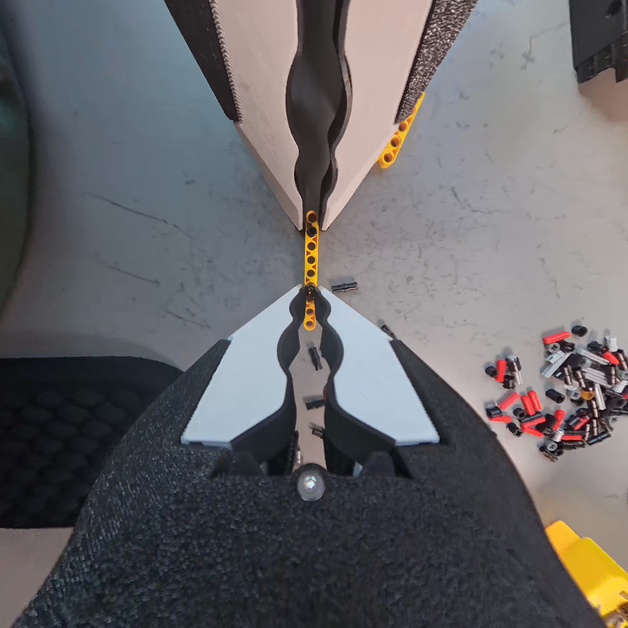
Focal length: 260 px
### Along the viewing direction, how far away is point column 432, row 441, in centimeters?
approximately 6.4 centimeters

### Work out whether point column 580, row 354 or point column 55, row 200 is the more distant one.
point column 580, row 354

### Please tell me the depth of point column 134, row 46 as seen from the camera. Answer in centimeters.
approximately 13.3 centimeters

